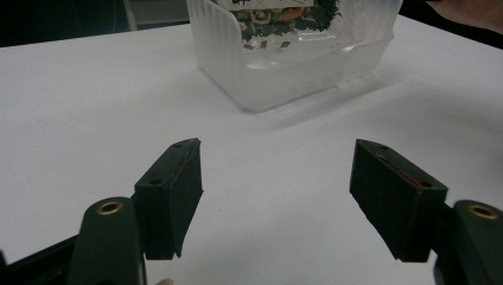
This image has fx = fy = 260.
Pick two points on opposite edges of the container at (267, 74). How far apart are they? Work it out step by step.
True size ≈ 23.1 cm
Edge pixels: (196, 55), (381, 55)
Apparent size = 381 - 196 = 185 px
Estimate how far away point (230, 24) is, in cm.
21.2
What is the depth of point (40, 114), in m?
0.246
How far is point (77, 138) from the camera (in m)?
0.227
